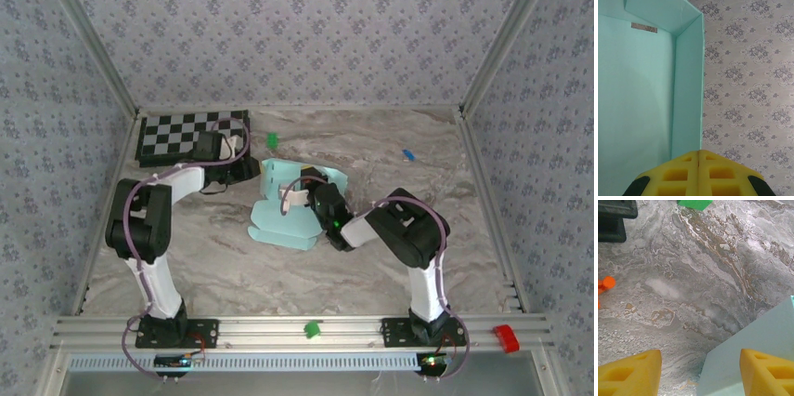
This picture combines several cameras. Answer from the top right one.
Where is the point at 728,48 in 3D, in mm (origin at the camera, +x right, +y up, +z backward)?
(86, 132, -428)

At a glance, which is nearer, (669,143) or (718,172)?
(718,172)

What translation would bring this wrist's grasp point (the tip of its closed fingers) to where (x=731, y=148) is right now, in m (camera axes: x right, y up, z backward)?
(0.100, -0.107, -0.356)

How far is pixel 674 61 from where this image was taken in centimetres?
13.3

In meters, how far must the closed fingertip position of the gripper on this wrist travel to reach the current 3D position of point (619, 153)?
0.068

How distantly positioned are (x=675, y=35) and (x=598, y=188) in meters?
0.129

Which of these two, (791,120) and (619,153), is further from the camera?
(791,120)

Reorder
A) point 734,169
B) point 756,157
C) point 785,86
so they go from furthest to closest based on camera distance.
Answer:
point 756,157 > point 785,86 > point 734,169

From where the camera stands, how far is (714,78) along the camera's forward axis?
0.441m

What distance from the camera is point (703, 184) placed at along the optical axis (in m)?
0.058

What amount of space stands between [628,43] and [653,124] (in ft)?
0.219

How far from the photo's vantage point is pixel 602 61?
4.59 inches

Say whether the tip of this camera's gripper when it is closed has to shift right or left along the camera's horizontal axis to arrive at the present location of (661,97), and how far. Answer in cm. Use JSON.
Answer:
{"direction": "left", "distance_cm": 2.9}

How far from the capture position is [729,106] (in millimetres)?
441

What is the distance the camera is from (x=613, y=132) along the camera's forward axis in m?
0.122

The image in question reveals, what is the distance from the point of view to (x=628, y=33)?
12.1 centimetres

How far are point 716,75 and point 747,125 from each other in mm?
161

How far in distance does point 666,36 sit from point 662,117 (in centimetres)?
6.6

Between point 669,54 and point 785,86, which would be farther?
point 785,86

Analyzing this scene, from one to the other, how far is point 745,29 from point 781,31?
89 millimetres

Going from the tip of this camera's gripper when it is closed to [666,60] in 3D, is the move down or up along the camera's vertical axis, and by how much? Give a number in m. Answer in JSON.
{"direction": "up", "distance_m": 0.066}

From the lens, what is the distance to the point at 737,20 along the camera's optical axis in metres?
0.417

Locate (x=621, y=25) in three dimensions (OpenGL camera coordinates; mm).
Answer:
(-56, 54, -119)

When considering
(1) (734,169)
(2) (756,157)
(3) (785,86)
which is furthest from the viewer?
(2) (756,157)

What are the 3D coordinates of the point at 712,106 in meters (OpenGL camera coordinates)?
(0.045, -0.024, -0.449)

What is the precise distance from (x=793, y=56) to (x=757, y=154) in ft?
0.897

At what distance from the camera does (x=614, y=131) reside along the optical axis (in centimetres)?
12.2
